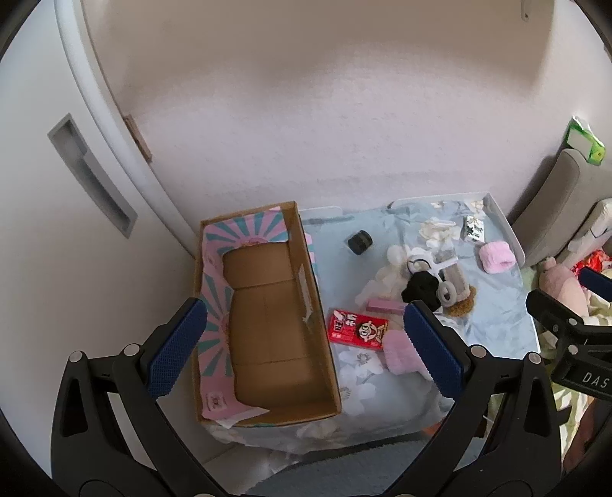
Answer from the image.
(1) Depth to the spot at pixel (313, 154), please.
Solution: 34.6 centimetres from the camera.
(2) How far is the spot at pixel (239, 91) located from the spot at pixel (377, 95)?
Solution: Roughly 18.6 centimetres in a straight line.
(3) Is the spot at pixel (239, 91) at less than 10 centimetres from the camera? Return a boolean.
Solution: false
